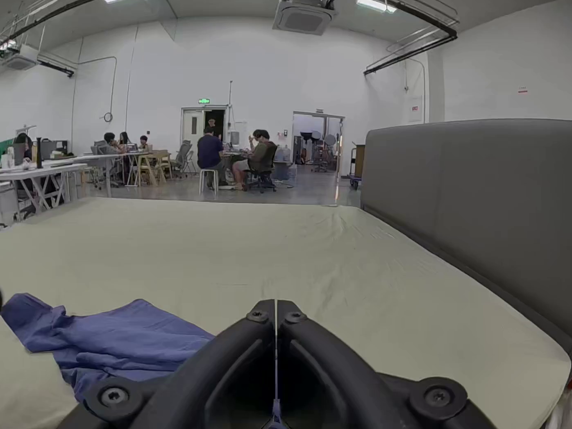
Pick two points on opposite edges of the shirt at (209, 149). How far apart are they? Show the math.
Real size: about 58.8 cm
Opposite edges: (209, 135), (209, 168)
Apparent size = 168 - 135 = 33 px
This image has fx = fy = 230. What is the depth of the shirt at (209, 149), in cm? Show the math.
Distance = focal length * real size / apparent size = 230 * 58.8 / 33 = 409.8 cm
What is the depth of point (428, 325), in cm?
39.2
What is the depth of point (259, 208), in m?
1.331
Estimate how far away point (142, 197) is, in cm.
364.2
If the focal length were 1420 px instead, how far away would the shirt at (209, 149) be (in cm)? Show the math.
Distance = focal length * real size / apparent size = 1420 * 58.8 / 33 = 2530.2 cm
